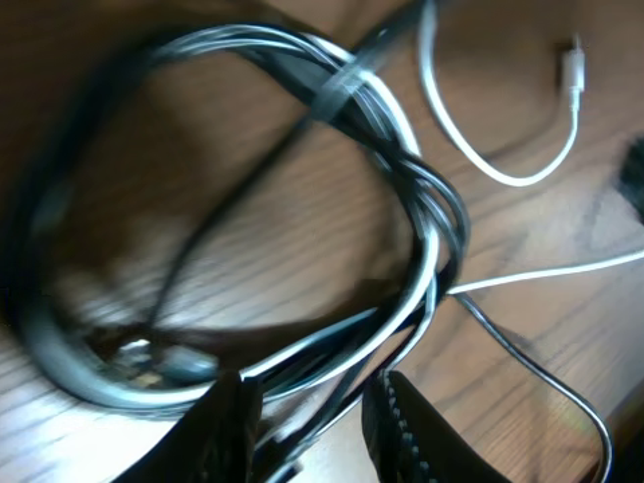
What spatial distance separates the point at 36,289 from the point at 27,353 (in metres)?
0.018

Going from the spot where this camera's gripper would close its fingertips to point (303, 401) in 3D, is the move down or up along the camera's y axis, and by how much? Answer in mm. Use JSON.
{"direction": "down", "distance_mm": 26}

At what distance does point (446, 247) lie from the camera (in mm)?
182

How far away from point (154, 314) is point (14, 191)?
4.9 cm

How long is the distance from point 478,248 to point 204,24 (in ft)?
0.473

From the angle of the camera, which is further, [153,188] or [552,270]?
[552,270]

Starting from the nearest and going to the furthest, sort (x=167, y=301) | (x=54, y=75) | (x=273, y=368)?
(x=54, y=75)
(x=167, y=301)
(x=273, y=368)

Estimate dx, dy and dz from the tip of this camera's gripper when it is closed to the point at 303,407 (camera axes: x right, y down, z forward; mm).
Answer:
(-4, 28, 68)

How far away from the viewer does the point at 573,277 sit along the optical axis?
24.4cm

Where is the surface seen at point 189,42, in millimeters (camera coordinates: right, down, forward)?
(-37, -56, 120)

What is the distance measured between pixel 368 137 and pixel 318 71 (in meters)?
0.027

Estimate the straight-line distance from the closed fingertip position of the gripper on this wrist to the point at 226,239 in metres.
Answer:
0.060

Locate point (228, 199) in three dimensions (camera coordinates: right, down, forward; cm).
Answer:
(-2.9, -1.3, 13.4)

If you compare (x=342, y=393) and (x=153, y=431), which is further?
(x=342, y=393)

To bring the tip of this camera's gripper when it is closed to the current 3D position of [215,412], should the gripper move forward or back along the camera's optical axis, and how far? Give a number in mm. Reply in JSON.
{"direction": "back", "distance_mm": 22}

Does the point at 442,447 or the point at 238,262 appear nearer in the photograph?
the point at 442,447

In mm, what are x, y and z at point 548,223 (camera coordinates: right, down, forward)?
(115, -9, 223)

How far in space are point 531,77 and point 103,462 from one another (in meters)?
0.224

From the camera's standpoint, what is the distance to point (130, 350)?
4.98 inches

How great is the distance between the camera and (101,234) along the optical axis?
4.61 inches

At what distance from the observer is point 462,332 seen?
0.665 ft

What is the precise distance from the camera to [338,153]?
15.2 centimetres

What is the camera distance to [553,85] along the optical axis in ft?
0.676

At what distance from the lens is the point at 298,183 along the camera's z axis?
0.146 meters

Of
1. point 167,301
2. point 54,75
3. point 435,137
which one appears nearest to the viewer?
point 54,75

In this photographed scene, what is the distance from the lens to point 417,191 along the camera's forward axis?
160 mm

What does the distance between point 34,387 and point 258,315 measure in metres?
0.066
